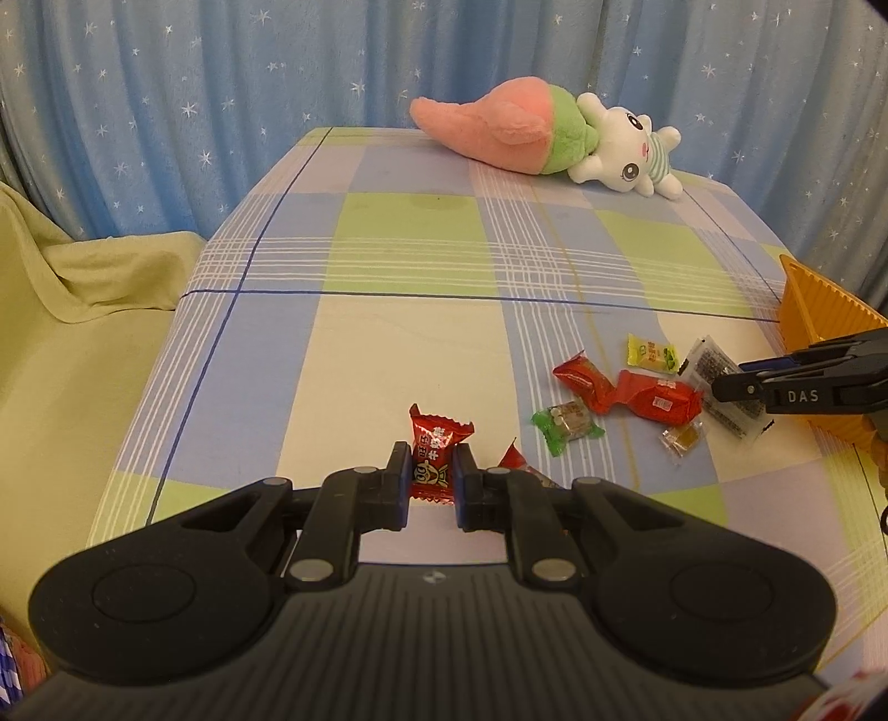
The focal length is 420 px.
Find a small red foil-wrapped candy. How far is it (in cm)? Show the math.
Position in the image: (439, 450)
Opposite edges: (417, 499), (443, 416)
Span in pixels = sqrt((443 - 417)**2 + (499 - 416)**2) = 87 px
Real span ~ 3.3 cm
Depth = focal length * real span / span in pixels = 420 * 3.3 / 87 = 15.9 cm
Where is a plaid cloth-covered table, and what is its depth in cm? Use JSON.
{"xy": [389, 333], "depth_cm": 31.0}
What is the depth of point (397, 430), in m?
0.26
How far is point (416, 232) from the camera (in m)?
0.40
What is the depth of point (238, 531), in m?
0.07
